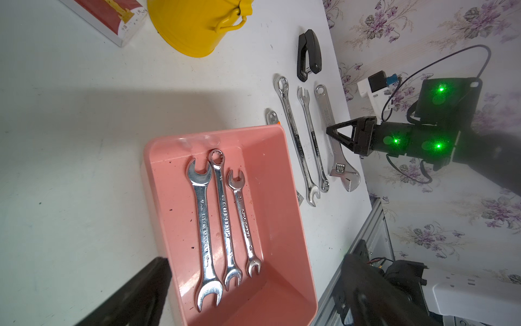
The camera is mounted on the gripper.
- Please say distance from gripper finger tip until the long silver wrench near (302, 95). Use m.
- 0.384 metres
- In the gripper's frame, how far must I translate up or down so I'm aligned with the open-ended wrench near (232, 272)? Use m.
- down by 0.150 metres
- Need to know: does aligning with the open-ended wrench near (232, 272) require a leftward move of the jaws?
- yes
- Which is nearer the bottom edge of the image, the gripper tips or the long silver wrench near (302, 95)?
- the gripper tips
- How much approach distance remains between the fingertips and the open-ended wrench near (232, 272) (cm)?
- 9.4 centimetres
